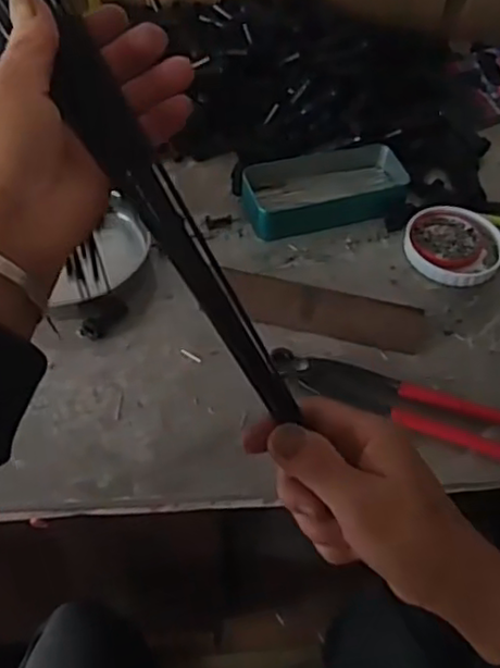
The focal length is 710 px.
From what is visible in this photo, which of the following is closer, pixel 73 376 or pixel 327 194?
pixel 73 376

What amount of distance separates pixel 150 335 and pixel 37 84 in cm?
29.8

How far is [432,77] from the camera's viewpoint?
2.589ft

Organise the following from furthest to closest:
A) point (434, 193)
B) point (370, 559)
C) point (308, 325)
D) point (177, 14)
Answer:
point (177, 14) > point (434, 193) > point (308, 325) > point (370, 559)

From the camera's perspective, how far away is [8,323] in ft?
0.980

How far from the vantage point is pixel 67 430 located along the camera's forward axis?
52.9cm

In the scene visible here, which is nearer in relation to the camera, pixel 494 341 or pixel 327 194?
pixel 494 341

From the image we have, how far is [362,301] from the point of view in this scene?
59.5 cm

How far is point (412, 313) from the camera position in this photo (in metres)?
0.591

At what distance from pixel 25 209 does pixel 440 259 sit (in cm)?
43.5

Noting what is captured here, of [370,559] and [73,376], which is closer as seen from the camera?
[370,559]

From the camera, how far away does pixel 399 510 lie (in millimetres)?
344

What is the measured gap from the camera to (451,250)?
2.144 ft

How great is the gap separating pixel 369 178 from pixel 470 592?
18.46 inches

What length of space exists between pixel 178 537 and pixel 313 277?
53.1 cm

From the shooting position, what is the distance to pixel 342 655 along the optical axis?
0.675 m

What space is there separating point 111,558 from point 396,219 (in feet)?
1.502

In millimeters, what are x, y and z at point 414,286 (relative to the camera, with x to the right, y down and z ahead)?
(151, -45, 644)

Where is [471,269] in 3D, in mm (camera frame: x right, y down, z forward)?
(203, -61, 645)

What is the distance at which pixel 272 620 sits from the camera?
125.8cm

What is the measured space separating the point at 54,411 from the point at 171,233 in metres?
0.234

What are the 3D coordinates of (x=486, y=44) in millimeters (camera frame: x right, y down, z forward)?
(299, -367, 870)

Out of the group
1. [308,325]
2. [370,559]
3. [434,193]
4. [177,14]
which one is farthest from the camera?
[177,14]
